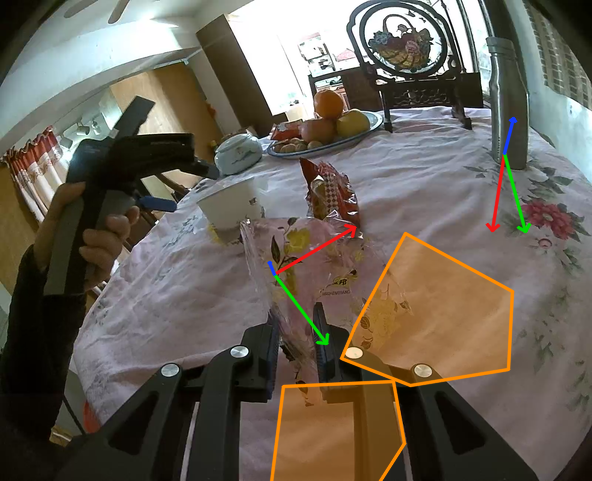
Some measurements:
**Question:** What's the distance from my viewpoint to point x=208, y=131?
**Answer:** Approximately 215 cm.

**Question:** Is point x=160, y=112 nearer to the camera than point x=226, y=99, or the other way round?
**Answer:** Point x=160, y=112.

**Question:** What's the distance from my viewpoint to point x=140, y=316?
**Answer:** Approximately 27 cm.

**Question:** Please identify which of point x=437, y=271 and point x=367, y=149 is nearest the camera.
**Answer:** Point x=437, y=271.

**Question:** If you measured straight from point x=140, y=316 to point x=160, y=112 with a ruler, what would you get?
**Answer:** Approximately 219 cm.

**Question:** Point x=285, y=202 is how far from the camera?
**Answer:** Approximately 35 cm.

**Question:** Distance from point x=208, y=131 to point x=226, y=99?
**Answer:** Approximately 43 cm.

